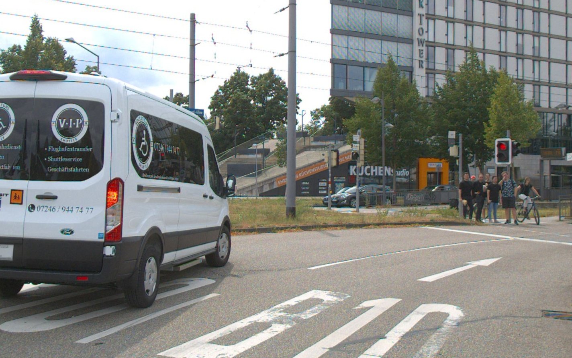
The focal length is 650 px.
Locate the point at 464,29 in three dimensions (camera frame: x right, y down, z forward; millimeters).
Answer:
(20706, -16597, 76079)

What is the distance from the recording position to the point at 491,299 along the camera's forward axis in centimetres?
914

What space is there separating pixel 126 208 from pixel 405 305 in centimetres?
381

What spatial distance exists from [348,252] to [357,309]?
5.96 meters

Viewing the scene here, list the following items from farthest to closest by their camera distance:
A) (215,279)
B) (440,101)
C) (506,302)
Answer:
(440,101) > (215,279) > (506,302)

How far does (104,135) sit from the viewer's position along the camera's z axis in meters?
6.39

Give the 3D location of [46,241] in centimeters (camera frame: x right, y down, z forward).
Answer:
(-236, 59, 632)

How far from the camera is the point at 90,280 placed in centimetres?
640

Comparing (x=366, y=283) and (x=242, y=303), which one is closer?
(x=242, y=303)

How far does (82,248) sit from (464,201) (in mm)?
19976

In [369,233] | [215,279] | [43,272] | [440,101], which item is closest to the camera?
[43,272]

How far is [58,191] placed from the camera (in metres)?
6.36

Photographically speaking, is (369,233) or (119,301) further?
(369,233)

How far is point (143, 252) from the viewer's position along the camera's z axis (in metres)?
7.34

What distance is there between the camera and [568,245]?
1715 centimetres

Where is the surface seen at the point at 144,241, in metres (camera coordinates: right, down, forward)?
(-1.57, 0.66, 7.14)

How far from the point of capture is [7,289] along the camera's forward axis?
7.50 meters

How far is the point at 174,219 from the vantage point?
27.1ft

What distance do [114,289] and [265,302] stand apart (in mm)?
2250

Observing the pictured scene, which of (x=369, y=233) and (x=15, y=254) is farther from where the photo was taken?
(x=369, y=233)

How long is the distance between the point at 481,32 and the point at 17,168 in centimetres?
7691

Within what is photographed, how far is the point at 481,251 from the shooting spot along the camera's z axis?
15125 mm

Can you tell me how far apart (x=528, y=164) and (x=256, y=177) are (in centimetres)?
4188
